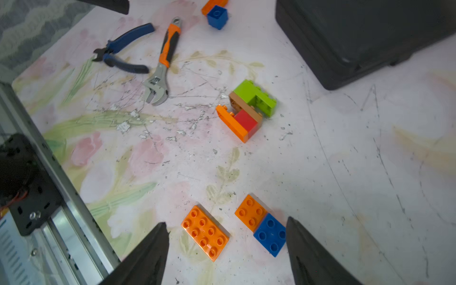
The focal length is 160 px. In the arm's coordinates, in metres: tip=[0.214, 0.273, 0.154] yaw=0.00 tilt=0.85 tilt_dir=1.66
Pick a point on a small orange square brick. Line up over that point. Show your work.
Small orange square brick: pixel (249, 213)
Spot straight below the gripper: (236, 218)
Gap right in the image ≈ 0.018 m
Gap up in the image ≈ 0.005 m
Image right, in the arm's axes = (cos(yaw), sin(yaw)) = (cos(0.00), sin(0.00)) = (1.000, 0.000)
Image up, in the arm's axes = (-sin(yaw), cos(yaw)) = (0.000, 1.000)
Move = gap right × image right + gap up × image up = 0.018 × (1.000, 0.000) + 0.005 × (0.000, 1.000) = (0.018, 0.005) m
Goal = tip + move = (0.214, 0.273) + (0.018, 0.005) = (0.232, 0.278) m
Distance to move = √(0.018² + 0.005²) = 0.019 m
Lined up to begin with (within 0.02 m)? 0.019 < 0.02, so yes
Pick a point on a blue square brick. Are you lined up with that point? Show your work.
Blue square brick: pixel (270, 234)
Spot straight below the gripper: (236, 218)
Gap right in the image ≈ 0.041 m
Gap up in the image ≈ -0.015 m
Image right, in the arm's axes = (cos(yaw), sin(yaw)) = (cos(0.00), sin(0.00)) = (1.000, 0.000)
Image up, in the arm's axes = (-sin(yaw), cos(yaw)) = (0.000, 1.000)
Move = gap right × image right + gap up × image up = 0.041 × (1.000, 0.000) + (-0.015) × (0.000, 1.000) = (0.041, -0.015) m
Goal = tip + move = (0.214, 0.273) + (0.041, -0.015) = (0.255, 0.258) m
Distance to move = √(0.041² + (-0.015)²) = 0.044 m
Lined up (within 0.02 m)? 0.044 ≥ 0.02, so no
